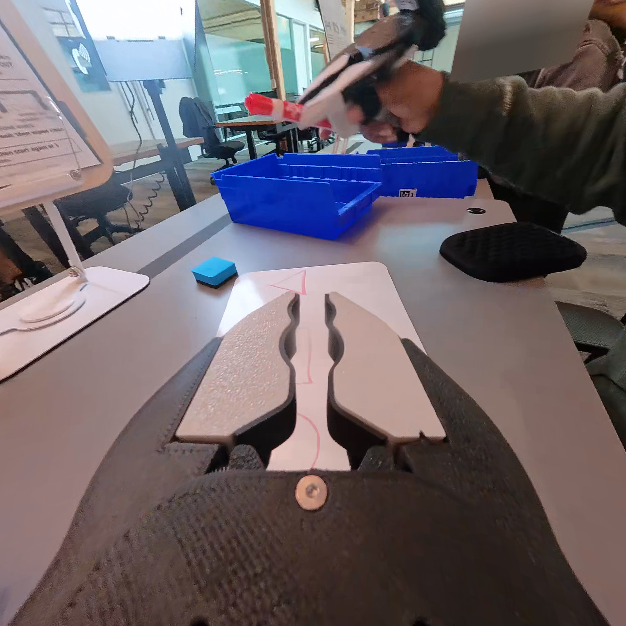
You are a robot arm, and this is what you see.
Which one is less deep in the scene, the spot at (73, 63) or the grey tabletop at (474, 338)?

grey tabletop at (474, 338)

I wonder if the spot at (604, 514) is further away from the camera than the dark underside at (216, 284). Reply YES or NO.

NO

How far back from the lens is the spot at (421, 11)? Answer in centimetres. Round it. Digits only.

26

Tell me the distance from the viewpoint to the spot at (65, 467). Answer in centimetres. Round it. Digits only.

21

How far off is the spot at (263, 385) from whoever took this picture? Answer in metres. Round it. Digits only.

0.08

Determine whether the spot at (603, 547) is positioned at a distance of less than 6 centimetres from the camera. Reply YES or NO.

NO

